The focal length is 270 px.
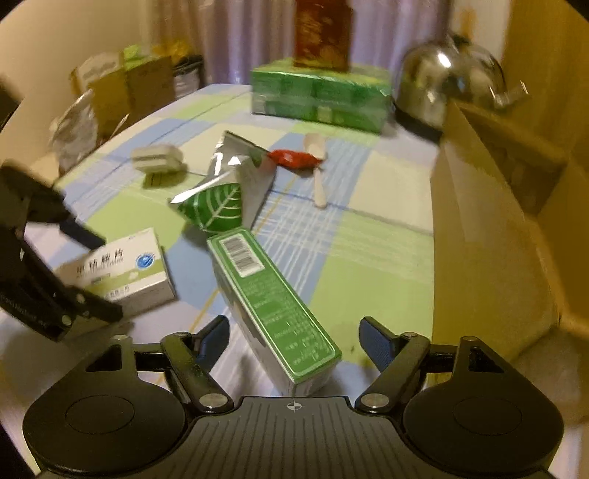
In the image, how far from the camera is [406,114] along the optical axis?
46.3 cm

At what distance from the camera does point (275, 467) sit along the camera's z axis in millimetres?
37

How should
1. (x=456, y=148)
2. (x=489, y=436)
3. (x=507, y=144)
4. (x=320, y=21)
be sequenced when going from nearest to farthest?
(x=489, y=436) < (x=456, y=148) < (x=507, y=144) < (x=320, y=21)

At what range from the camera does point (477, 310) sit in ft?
0.42

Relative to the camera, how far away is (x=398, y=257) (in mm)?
258

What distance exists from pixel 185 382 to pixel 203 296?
16.5 cm

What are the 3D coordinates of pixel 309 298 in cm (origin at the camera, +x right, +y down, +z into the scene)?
(1.3, 3.5, 22.3)

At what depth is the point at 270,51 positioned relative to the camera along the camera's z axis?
1.19 metres

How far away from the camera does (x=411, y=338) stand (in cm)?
9.7

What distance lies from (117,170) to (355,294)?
0.40 meters

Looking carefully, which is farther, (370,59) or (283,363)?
(370,59)

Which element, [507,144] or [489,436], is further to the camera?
[507,144]

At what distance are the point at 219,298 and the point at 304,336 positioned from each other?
10.5cm

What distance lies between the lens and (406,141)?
0.45 metres

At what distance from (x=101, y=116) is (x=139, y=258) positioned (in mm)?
1224

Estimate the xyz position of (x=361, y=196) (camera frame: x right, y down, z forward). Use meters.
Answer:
(0.084, -0.072, 0.323)

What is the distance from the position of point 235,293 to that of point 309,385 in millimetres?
67

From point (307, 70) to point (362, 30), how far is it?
40.49 inches

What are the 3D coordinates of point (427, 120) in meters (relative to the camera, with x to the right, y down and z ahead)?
(0.264, -0.264, 0.447)

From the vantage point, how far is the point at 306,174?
350 millimetres

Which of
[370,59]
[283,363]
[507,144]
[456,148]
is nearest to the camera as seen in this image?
[283,363]

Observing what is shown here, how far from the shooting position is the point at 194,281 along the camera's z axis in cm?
23.0
